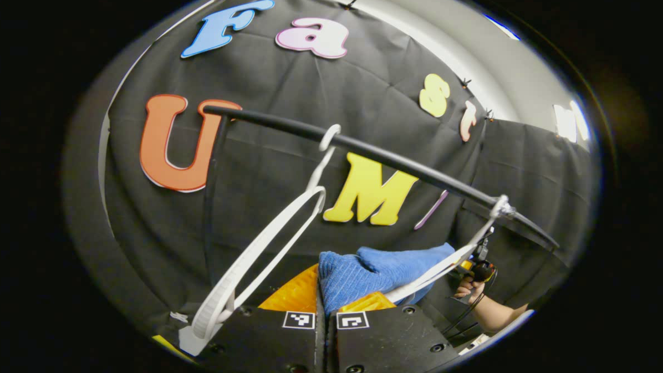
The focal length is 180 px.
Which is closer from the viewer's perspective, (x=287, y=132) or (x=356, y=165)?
(x=287, y=132)

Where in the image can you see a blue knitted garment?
(382, 267)

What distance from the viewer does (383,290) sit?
96 mm

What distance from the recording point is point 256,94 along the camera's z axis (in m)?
0.36

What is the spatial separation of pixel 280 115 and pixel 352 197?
0.35 metres

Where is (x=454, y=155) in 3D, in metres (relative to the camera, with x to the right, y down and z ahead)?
(0.621, -0.178, 0.723)

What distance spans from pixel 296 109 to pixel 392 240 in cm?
71.0

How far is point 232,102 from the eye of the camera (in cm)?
34.7

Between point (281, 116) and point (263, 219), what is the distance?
0.33 m

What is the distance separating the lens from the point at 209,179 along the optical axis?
22.5 cm

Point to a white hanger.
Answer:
[445,268]

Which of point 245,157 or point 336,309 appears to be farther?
point 245,157

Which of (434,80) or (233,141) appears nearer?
(233,141)

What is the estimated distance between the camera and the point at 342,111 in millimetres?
457

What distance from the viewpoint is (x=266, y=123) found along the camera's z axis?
18.5 centimetres

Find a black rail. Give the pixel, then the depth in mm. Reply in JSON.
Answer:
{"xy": [373, 153], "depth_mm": 168}

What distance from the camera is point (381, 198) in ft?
2.00

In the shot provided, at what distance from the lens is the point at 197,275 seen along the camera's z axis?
0.45 m

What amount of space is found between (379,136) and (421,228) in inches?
23.65

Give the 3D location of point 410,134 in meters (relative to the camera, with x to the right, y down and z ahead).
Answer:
(0.285, -0.211, 0.569)
